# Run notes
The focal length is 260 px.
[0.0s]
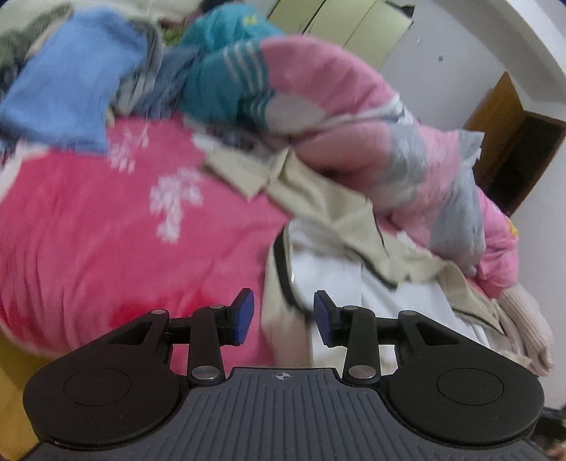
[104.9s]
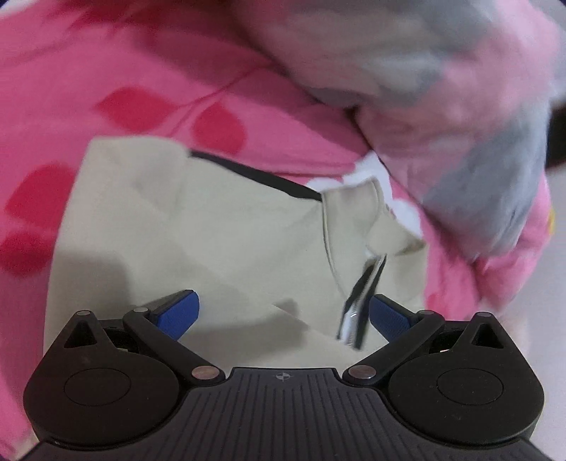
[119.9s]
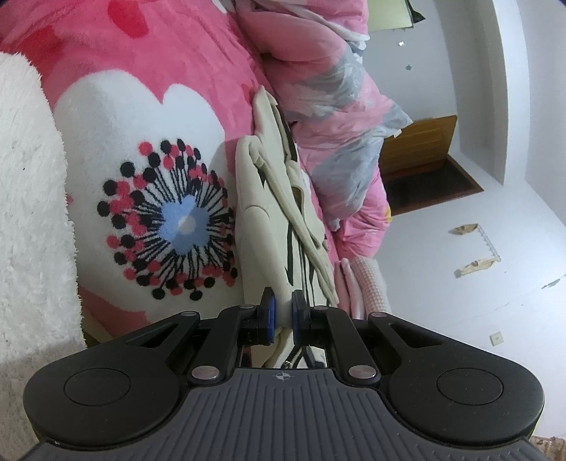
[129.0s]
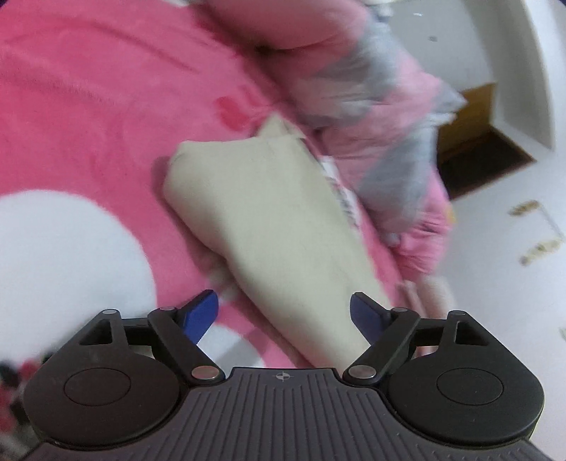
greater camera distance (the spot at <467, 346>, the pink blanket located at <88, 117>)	pink blanket located at <88, 117>
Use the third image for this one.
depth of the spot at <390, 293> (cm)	176
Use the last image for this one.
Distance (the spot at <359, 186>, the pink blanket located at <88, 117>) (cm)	59
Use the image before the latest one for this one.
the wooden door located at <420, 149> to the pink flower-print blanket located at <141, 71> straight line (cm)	295
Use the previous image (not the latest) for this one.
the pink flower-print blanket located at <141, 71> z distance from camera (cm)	14
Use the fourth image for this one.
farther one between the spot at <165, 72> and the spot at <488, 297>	spot at <488, 297>
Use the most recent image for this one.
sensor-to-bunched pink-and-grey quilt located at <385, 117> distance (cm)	46
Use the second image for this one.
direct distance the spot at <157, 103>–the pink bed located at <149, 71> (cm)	4
